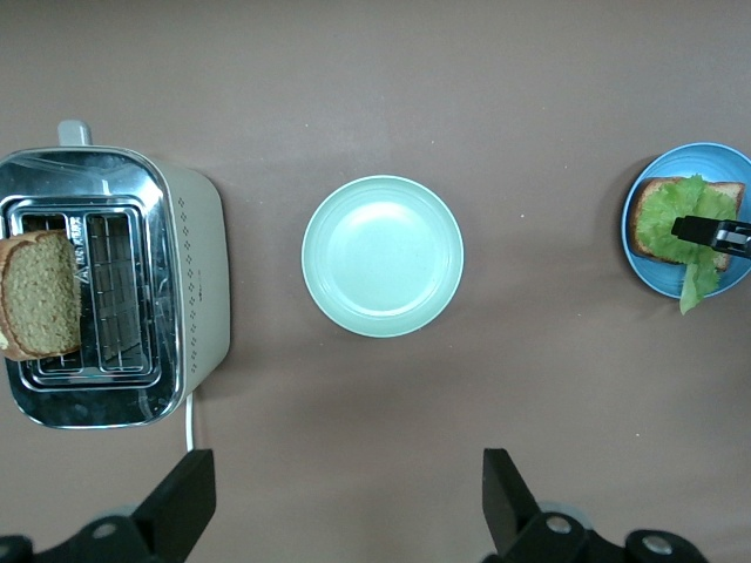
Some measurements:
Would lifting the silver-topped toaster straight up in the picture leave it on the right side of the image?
no
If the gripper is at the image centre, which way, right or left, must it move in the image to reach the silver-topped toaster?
left
